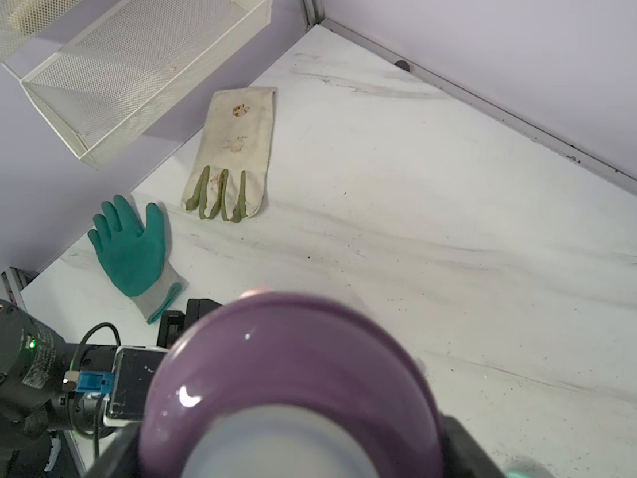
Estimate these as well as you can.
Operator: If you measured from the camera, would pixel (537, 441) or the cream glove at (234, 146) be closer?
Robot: pixel (537, 441)
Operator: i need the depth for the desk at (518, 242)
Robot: 496 millimetres
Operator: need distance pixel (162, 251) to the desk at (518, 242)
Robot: 492 millimetres
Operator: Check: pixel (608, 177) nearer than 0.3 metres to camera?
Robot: no
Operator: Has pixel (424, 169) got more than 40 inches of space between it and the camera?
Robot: no
